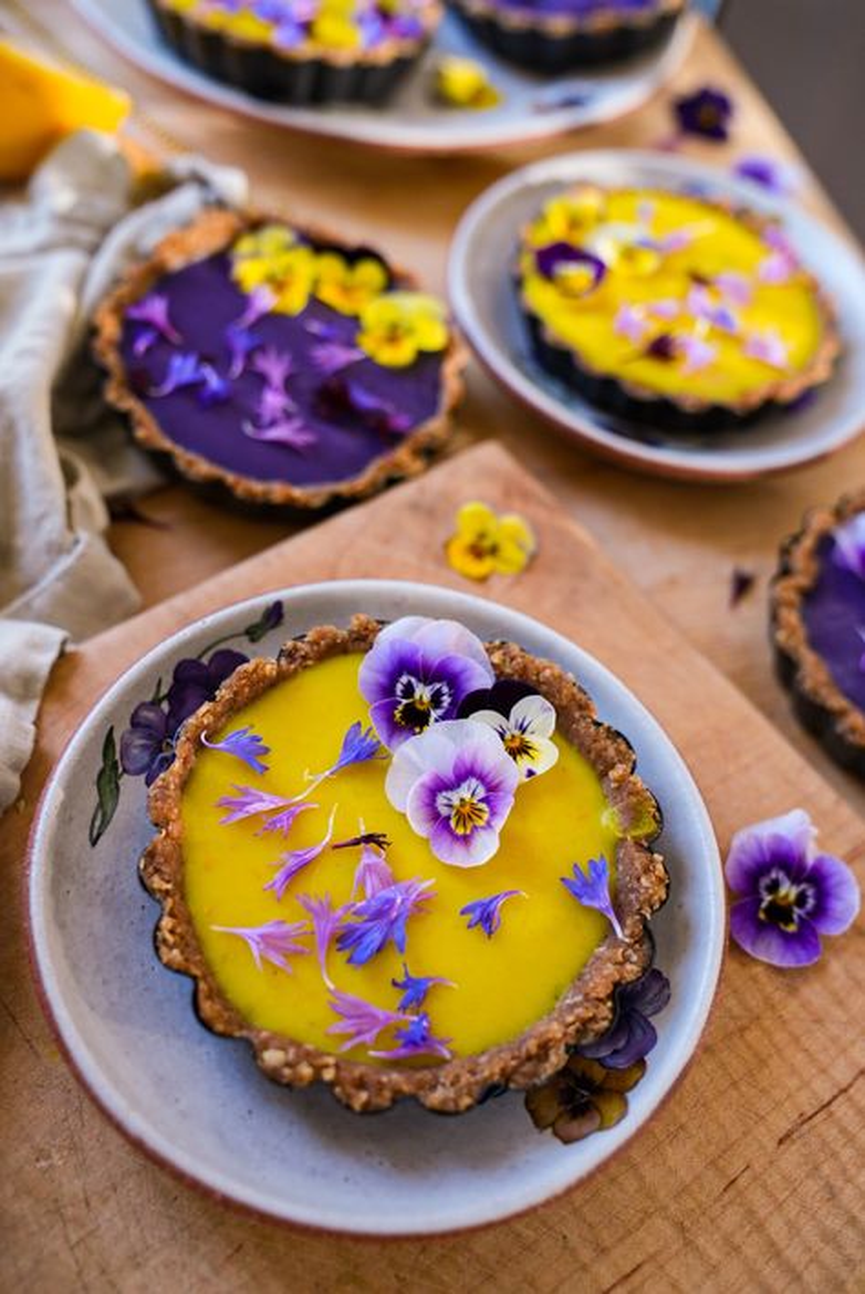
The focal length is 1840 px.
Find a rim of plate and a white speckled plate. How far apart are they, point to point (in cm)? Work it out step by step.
Rim of plate: at (260, 1198), depth: about 37.6 cm
White speckled plate: at (221, 1074), depth: about 40.1 cm
Gap in the image plane: about 2.2 cm
Depth gap = 40.1 - 37.6 = 2.5 cm
Straight-line distance = sqrt(gap in the image plane^2 + depth gap^2) = sqrt(2.2^2 + 2.5^2) = 3.3 cm
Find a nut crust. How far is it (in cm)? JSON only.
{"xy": [455, 1072], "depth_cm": 39.0}
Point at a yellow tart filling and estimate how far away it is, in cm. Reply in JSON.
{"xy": [433, 924], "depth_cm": 41.1}
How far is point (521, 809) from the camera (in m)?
0.429
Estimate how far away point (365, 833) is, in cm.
42.2
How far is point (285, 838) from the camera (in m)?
0.418
